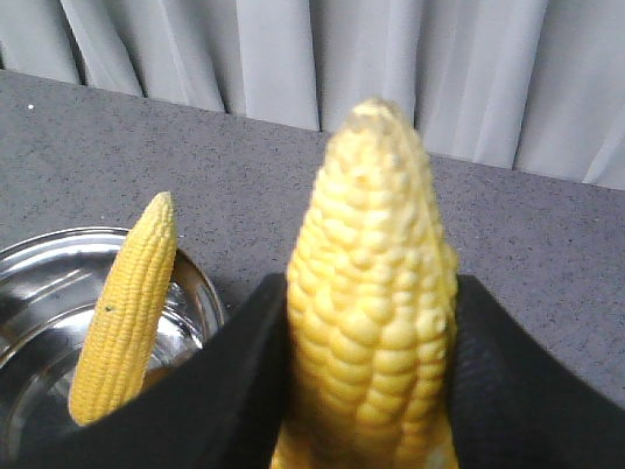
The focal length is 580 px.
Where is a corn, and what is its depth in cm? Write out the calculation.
Pixel: (120, 340)
Opposite edges: (98, 301), (157, 318)
Size in the image = √((157 - 98)² + (318 - 301)²) = 61 px
Physical size ≈ 4.4 cm
Distance = focal length × physical size / size in the image = 580 × 4.4 / 61 = 41.8 cm
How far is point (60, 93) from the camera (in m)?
0.78
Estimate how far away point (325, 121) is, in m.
0.74
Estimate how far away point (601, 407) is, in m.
0.07
